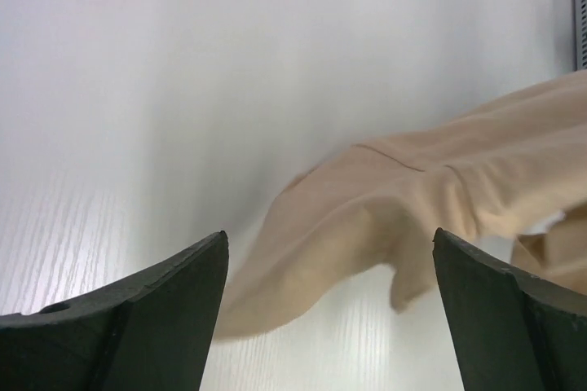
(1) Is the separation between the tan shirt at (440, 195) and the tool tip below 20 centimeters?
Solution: Yes.
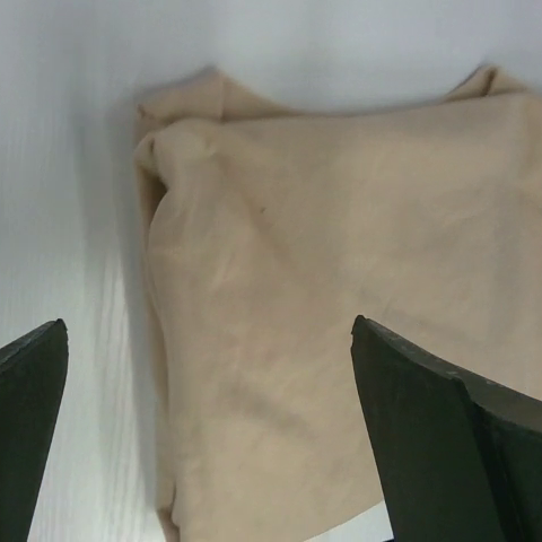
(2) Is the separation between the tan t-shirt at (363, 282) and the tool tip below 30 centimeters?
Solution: Yes.
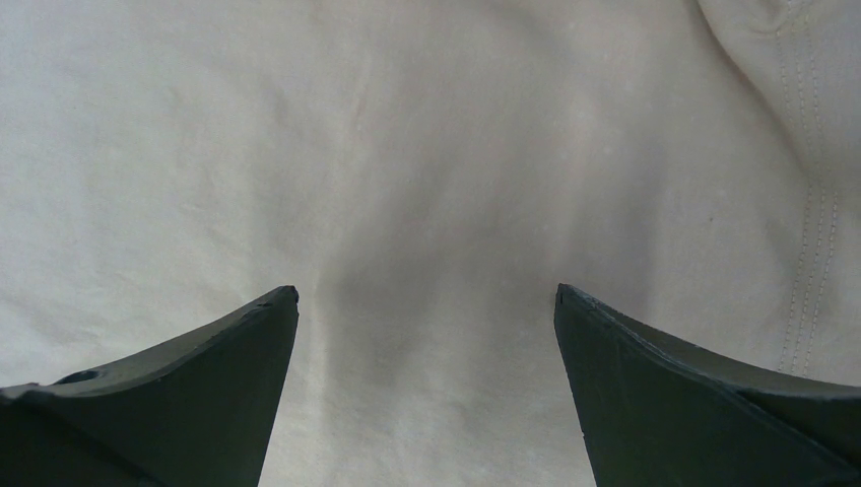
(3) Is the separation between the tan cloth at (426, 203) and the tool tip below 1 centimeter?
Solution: No.
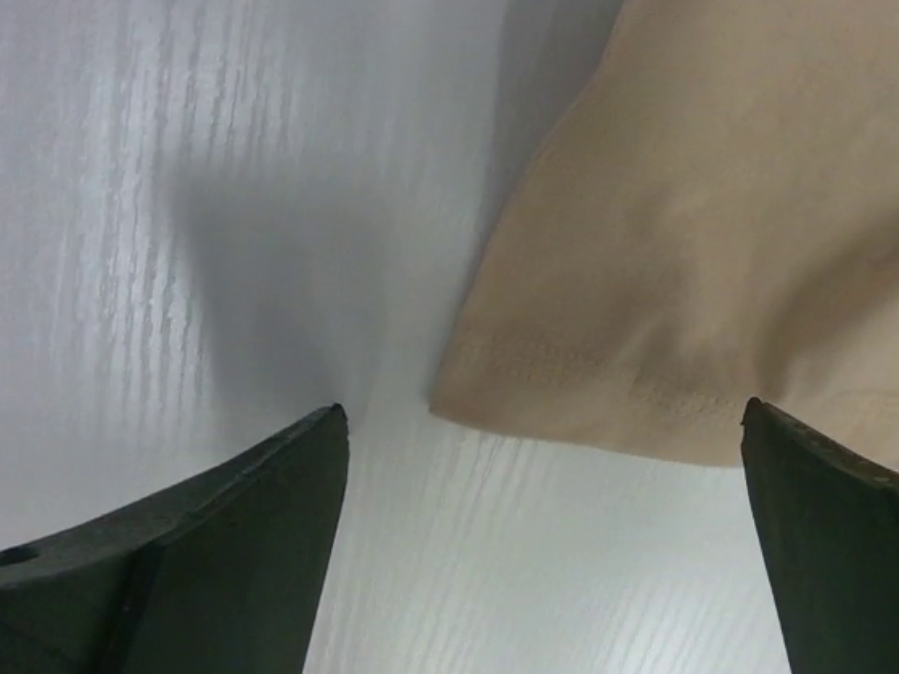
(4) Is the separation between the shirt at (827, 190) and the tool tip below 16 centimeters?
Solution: Yes.
